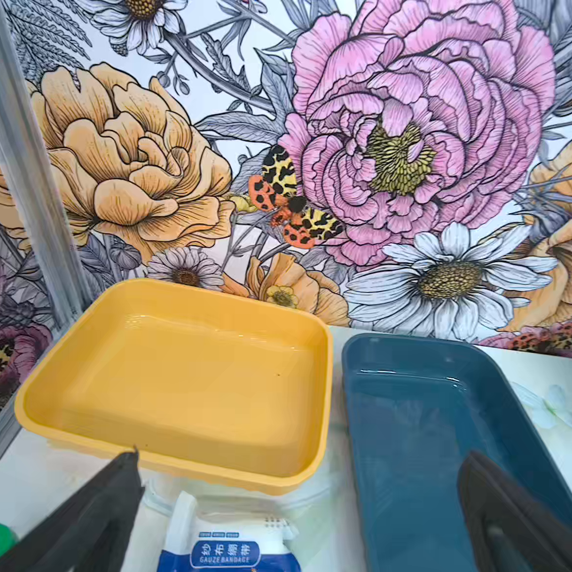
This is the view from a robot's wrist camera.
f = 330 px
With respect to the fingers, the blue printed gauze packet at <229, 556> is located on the left.
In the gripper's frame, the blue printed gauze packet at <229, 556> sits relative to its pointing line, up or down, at twenty-seven centimetres down.
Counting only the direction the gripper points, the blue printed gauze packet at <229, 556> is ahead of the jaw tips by eleven centimetres.
